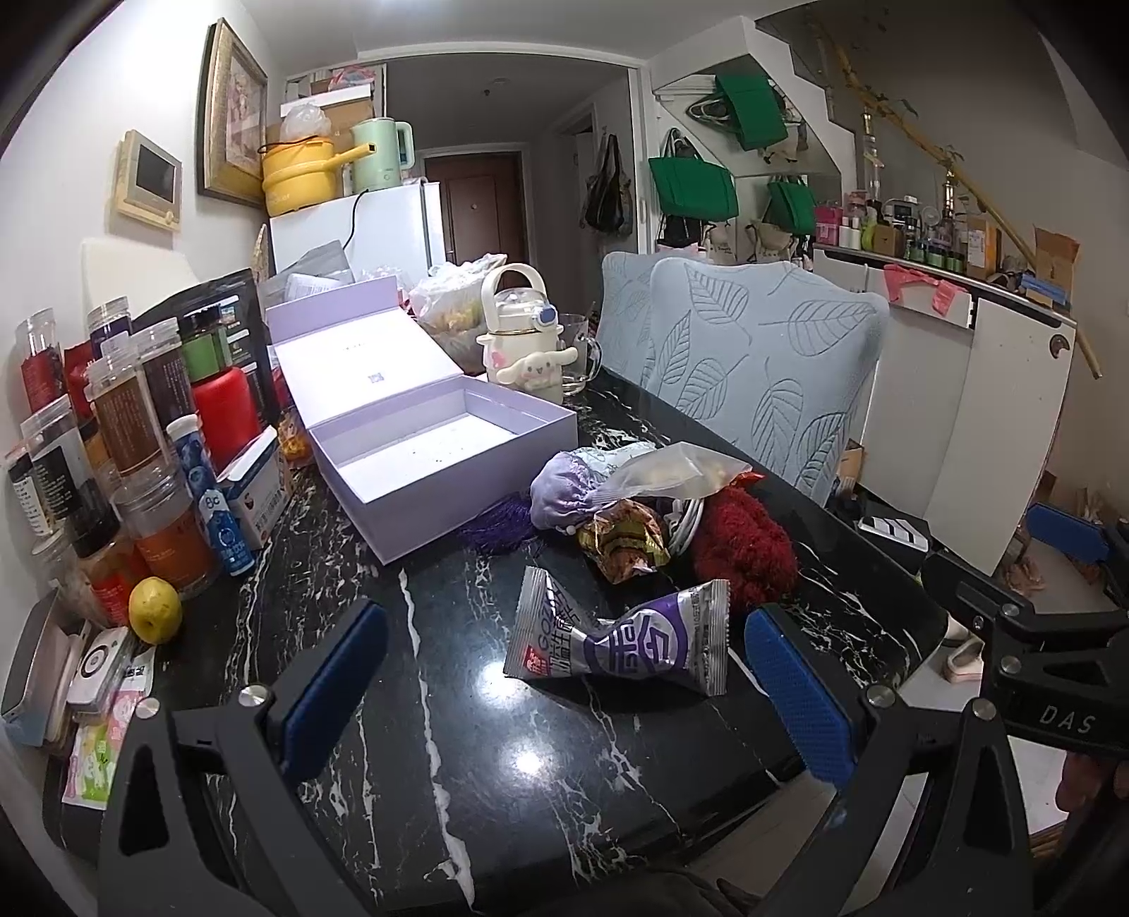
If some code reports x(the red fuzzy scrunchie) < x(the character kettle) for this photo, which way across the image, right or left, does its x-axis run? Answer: left
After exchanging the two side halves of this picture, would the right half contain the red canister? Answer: yes
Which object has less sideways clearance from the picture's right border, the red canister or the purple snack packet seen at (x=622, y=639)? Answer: the purple snack packet
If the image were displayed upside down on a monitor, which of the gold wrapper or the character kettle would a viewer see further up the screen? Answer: the gold wrapper
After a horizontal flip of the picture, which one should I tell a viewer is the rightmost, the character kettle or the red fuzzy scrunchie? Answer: the character kettle
